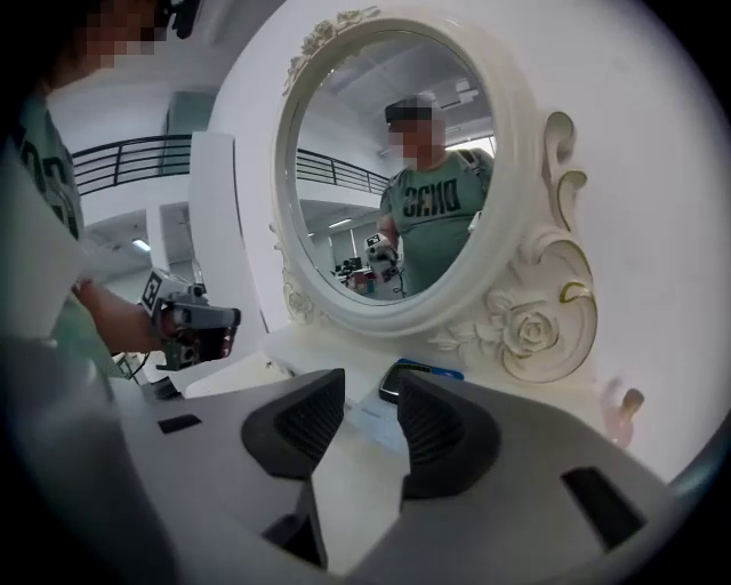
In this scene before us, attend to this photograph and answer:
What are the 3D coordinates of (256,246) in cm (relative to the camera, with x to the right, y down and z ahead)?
(-50.1, -18.7, 67.8)

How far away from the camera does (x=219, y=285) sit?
2.345ft

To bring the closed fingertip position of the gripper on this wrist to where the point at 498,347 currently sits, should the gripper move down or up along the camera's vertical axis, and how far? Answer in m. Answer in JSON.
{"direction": "down", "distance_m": 0.023}

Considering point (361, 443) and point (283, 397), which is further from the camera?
point (361, 443)

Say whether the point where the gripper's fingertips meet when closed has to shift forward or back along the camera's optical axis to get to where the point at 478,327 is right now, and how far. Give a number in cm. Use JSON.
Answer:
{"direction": "forward", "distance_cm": 9.1}

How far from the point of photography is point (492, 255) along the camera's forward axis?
15.7 cm

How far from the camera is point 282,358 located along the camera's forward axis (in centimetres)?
36.3

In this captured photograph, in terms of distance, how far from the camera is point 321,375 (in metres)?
0.095

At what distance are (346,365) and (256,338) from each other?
827mm

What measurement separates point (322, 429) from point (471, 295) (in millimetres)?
192

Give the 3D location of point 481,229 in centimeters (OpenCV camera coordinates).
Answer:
(11.9, -6.2, 15.8)

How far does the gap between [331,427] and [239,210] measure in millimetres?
1079

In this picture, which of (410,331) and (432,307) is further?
(410,331)

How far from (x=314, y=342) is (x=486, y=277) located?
0.394 m

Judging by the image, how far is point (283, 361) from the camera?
1.154 ft

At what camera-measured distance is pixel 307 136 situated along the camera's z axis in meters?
2.977

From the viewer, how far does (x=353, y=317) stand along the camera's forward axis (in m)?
0.320

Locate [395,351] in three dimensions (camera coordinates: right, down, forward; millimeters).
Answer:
(49, 116, 302)

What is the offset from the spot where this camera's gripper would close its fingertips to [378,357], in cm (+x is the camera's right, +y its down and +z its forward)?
(2.6, 8.0, 21.3)

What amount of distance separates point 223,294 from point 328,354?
0.764 meters

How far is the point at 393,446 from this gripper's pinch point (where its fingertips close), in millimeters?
132

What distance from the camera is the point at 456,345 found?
0.224 m

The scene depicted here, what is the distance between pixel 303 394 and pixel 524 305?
0.220 meters

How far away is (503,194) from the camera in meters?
0.133

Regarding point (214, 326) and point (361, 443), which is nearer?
point (214, 326)

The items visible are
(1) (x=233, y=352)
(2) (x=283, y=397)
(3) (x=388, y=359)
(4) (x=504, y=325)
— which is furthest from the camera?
(1) (x=233, y=352)

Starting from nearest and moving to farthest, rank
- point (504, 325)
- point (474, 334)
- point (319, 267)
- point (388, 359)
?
point (504, 325) → point (474, 334) → point (388, 359) → point (319, 267)
